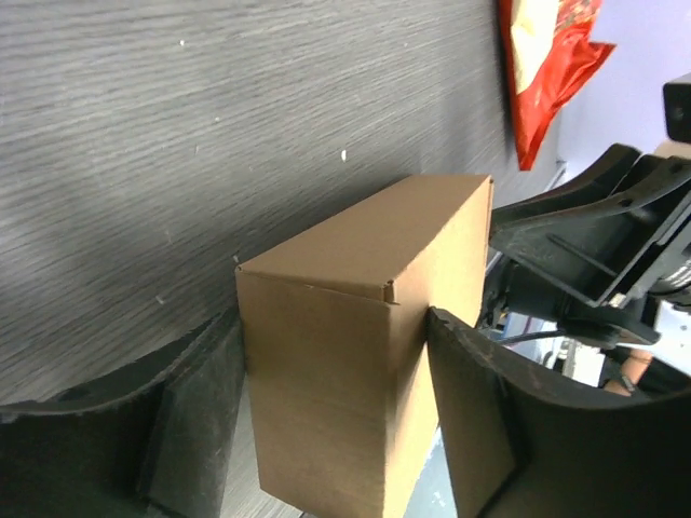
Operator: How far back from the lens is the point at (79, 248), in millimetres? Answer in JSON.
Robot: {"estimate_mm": 122}
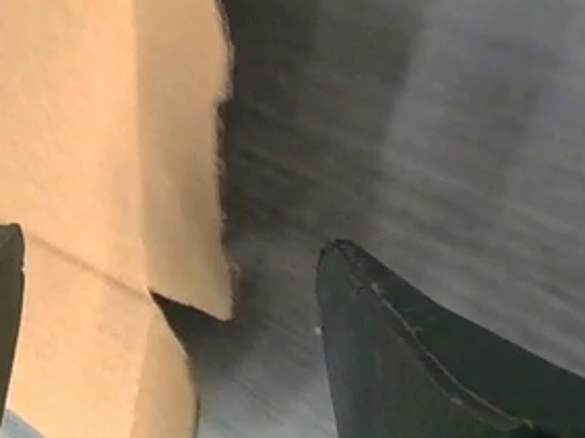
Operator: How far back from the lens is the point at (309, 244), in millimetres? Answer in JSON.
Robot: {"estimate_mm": 192}
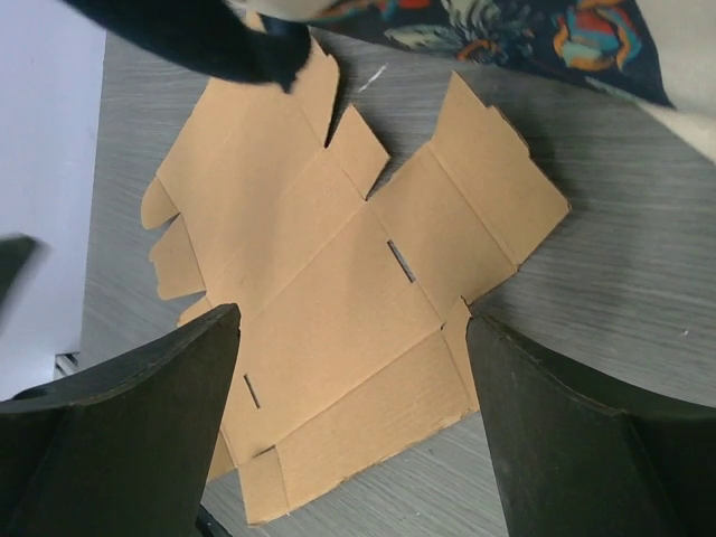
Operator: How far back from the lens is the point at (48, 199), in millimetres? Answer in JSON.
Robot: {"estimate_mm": 570}
